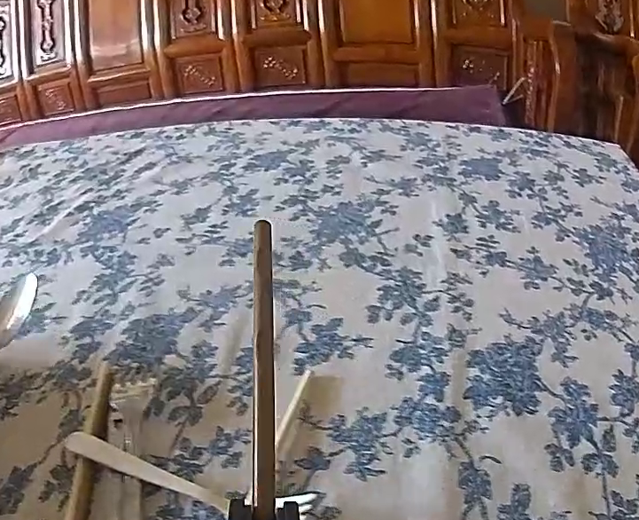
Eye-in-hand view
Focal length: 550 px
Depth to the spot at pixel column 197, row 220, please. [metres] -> 0.497 m.
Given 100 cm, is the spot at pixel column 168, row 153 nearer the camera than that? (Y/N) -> Y.
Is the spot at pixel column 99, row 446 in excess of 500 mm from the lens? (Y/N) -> N.
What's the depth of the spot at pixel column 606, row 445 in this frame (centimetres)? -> 25.4 cm.
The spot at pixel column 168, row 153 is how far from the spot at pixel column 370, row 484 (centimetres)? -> 53.1 cm.
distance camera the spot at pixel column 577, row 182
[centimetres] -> 53.4 cm.
